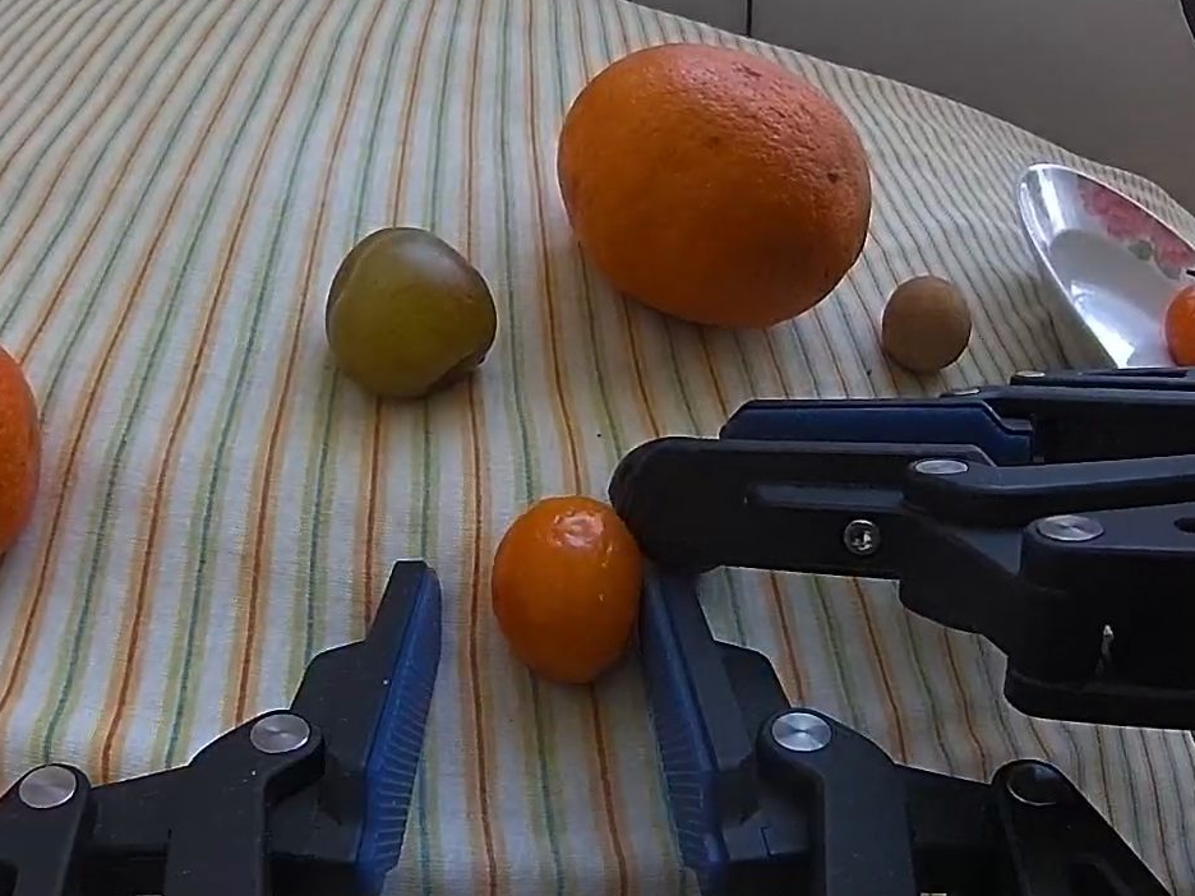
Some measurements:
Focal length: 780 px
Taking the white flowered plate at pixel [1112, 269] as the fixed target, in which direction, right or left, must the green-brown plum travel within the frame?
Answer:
right
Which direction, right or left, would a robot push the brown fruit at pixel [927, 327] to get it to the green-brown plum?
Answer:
left
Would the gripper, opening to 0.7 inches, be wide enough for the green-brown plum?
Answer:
nope
